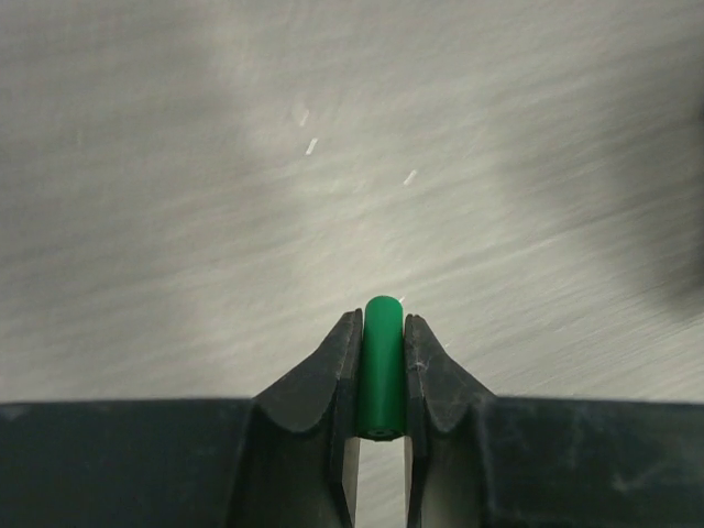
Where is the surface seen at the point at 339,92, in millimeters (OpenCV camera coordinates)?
(-6, -86, 241)

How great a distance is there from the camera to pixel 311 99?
0.787ft

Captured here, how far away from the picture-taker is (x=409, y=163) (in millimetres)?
258

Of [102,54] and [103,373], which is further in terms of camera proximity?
[103,373]

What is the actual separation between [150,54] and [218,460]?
0.760ft

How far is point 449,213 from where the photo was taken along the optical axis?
0.27 meters

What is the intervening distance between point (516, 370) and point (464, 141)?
0.16 meters

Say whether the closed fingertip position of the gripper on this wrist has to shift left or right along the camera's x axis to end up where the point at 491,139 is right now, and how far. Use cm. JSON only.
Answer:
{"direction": "right", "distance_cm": 7.0}

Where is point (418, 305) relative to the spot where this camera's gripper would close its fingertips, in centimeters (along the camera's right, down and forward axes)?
(3.1, 0.6, 13.6)

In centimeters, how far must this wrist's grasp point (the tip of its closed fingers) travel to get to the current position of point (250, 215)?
12.7

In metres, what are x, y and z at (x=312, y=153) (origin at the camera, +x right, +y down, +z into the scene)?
(-0.019, -0.057, 0.248)

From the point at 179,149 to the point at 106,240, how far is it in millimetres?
58

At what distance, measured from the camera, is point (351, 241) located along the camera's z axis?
0.27m

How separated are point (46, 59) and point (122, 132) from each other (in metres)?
0.04

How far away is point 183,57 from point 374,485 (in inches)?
10.94

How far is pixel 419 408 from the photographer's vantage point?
0.252 ft

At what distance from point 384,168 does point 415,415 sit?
196mm

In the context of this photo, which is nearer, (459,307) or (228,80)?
(228,80)

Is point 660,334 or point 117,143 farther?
point 660,334

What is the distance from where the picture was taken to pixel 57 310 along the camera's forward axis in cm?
24.7

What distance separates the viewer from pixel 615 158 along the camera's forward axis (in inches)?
11.07

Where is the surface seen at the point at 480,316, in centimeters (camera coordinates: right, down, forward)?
(8.1, 3.3, 29.5)

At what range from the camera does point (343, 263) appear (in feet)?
0.88

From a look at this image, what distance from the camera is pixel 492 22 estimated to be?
9.62 inches

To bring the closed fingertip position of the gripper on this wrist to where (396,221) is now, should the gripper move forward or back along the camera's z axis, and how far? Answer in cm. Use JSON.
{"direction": "forward", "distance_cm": 11.8}

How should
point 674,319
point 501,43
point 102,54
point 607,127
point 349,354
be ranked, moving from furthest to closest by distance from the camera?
point 674,319 > point 607,127 > point 501,43 > point 102,54 > point 349,354

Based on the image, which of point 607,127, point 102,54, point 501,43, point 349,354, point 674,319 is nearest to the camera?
point 349,354
